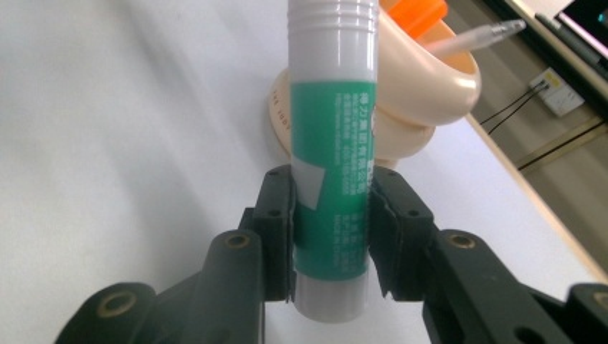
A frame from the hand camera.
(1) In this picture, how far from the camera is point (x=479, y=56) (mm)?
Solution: about 1325 mm
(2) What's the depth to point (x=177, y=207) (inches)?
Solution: about 5.7 in
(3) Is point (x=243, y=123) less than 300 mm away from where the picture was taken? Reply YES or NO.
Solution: YES
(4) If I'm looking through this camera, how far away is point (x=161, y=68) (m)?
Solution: about 0.188 m
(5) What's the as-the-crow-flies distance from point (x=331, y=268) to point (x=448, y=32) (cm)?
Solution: about 17.3 cm
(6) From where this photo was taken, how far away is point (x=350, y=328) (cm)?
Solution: about 15.3 cm
